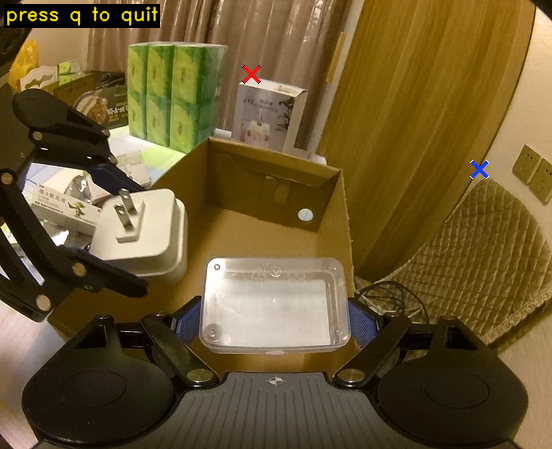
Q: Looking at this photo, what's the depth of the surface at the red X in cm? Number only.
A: 126.2
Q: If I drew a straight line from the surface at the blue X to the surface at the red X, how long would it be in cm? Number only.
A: 125.3
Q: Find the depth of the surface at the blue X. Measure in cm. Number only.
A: 59.0
